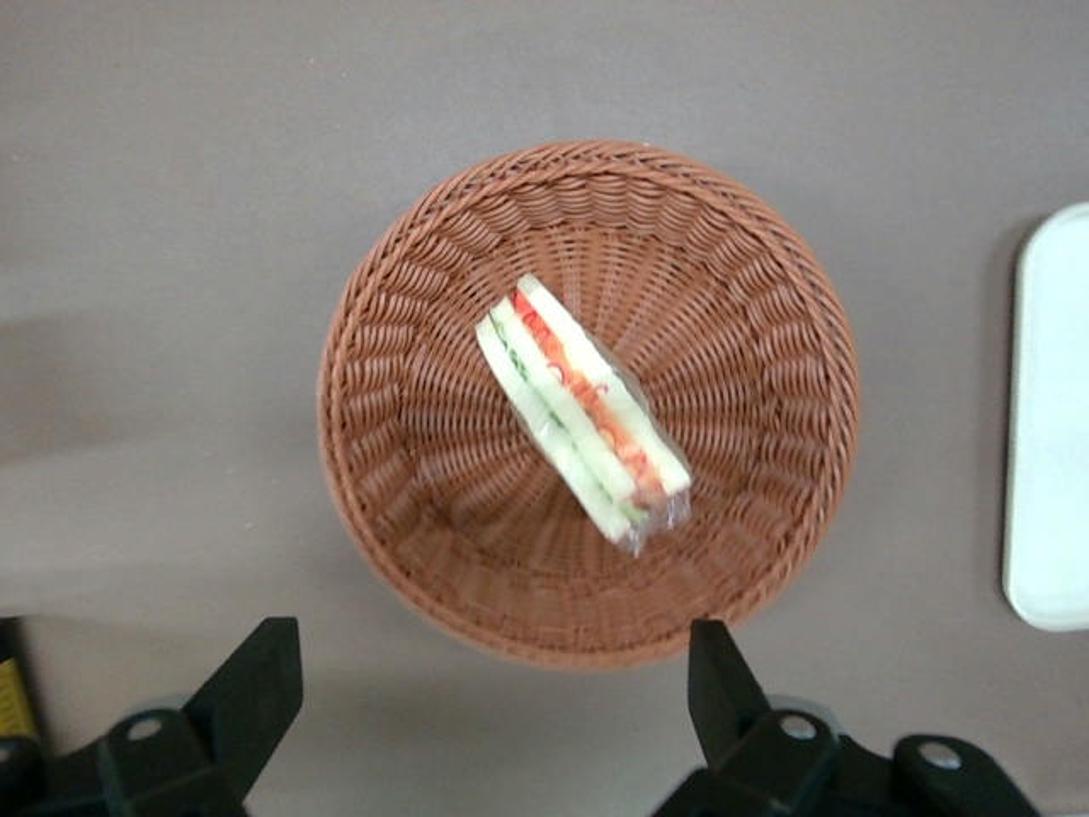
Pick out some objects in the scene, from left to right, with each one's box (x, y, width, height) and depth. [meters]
- brown wicker basket: [318, 141, 540, 528], 0.387 m
- wrapped sandwich: [476, 276, 215, 279], 0.308 m
- white plastic tray: [1004, 203, 85, 427], 0.420 m

